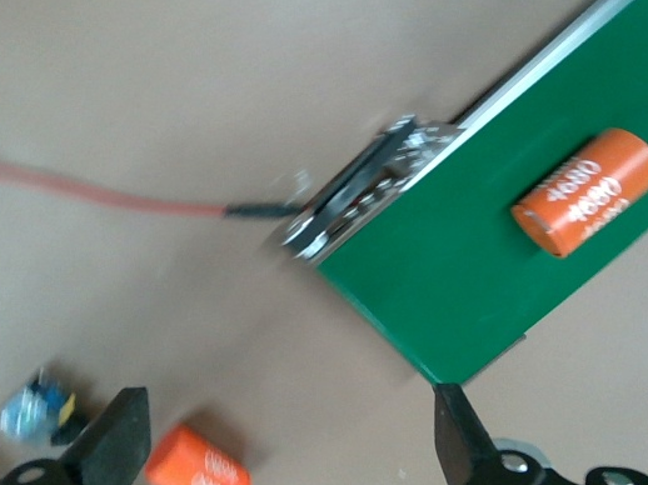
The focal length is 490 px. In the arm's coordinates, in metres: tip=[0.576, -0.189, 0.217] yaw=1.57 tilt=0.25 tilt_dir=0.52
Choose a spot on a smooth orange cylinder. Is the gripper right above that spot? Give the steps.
Smooth orange cylinder: pixel (187, 469)
Where the gripper would land: (274, 207)
Error right in the picture: about -0.083 m
Error up in the picture: about -0.206 m
Picture right, in the arm's axes = (cos(yaw), sin(yaw)) = (cos(1.57), sin(1.57)) = (0.001, 1.000)
Picture up, in the arm's axes = (-sin(yaw), cos(yaw)) = (-1.000, 0.001)
Move = error right * picture right + error up * picture up = -0.083 * (0.001, 1.000) + (-0.206) * (-1.000, 0.001) = (0.206, -0.083) m
Target = tip + move = (0.576, -0.189) + (0.206, -0.083) = (0.782, -0.272) m
Length of the move = sqrt(0.206^2 + (-0.083)^2) = 0.222 m
Lined up (within 0.02 m)? 0.222 >= 0.02, so no
